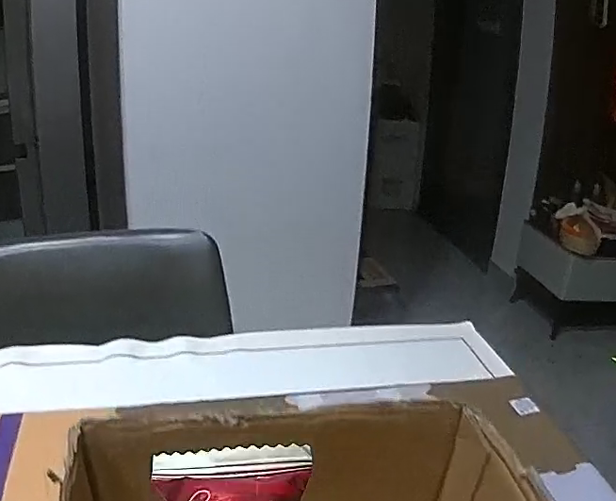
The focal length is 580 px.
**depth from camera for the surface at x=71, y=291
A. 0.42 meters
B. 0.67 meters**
B.

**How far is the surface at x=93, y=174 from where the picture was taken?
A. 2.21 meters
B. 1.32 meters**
B.

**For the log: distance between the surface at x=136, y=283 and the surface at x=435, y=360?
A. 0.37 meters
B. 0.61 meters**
A.

